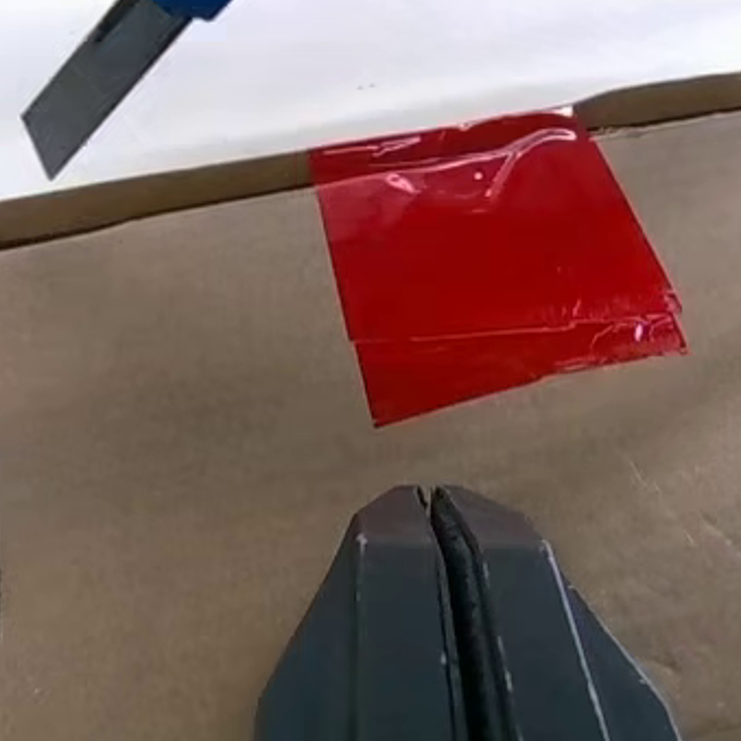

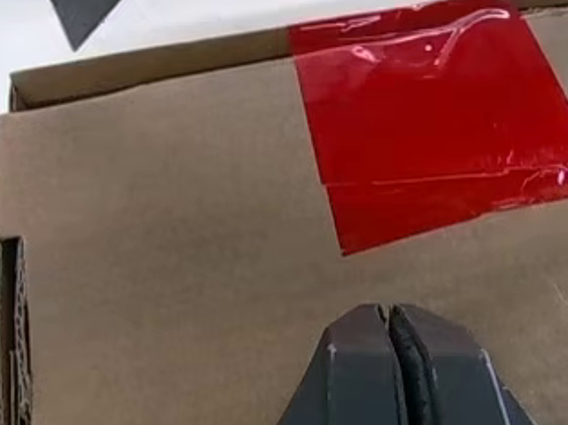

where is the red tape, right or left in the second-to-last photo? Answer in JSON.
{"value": "right"}
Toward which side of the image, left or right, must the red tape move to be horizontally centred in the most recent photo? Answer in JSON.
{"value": "left"}
